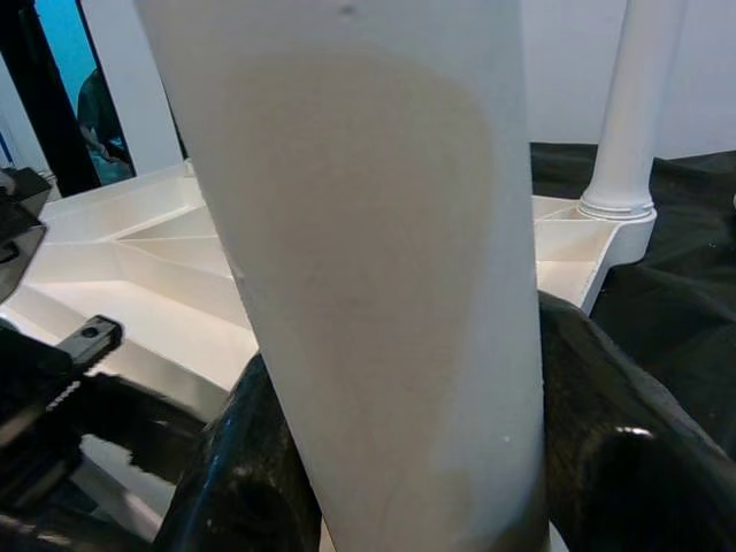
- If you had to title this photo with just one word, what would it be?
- Grip
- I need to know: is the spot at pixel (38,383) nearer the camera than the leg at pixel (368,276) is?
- nope
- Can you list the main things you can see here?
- White posts, white ribbed frame, black gripper, dark cloth
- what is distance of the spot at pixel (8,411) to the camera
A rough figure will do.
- 0.13m
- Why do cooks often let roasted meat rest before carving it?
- So it keeps more of its juices
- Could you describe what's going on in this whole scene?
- A smooth, pale post fills the middle of the view, with shiny black gripper fingers on either side of it. Behind it are a white ribbed frame with another upright post and a dark, wrinkled cloth. Part of a person in dark clothing shows through a gap at the upper left.
